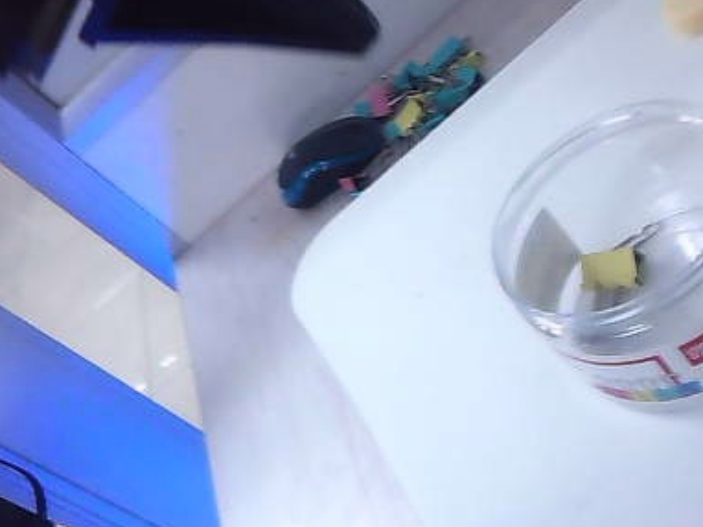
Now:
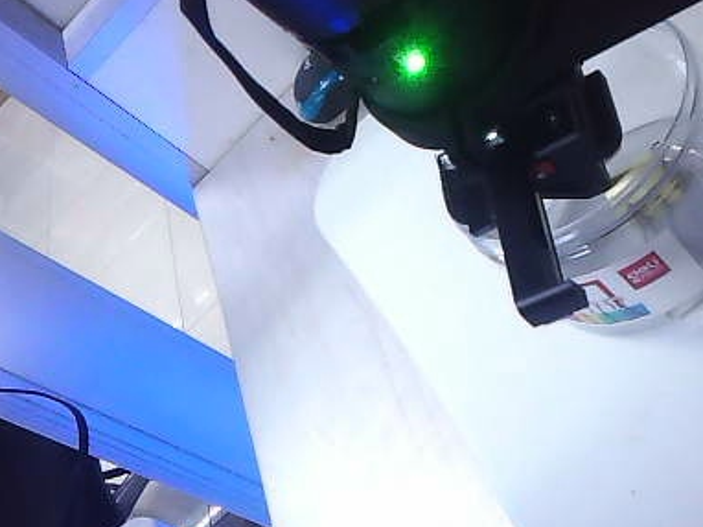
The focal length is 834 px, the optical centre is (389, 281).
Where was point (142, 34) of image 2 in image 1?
[137, 116]
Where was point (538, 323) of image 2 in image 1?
moved
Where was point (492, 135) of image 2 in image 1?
moved
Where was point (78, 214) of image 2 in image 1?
[50, 273]
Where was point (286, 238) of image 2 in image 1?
[261, 316]
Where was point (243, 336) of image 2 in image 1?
[216, 409]
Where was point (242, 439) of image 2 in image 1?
[203, 510]
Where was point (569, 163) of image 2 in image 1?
moved
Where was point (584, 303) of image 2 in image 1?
moved
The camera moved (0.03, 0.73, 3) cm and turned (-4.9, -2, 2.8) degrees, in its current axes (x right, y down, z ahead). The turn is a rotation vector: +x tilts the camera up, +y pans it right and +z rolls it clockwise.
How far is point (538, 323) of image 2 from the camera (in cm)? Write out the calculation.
In image 1: it moved, so can't triangulate
Estimated depth ≈ 22.1 cm
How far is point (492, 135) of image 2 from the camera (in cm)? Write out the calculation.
In image 1: it moved, so can't triangulate
Estimated depth ≈ 23.4 cm
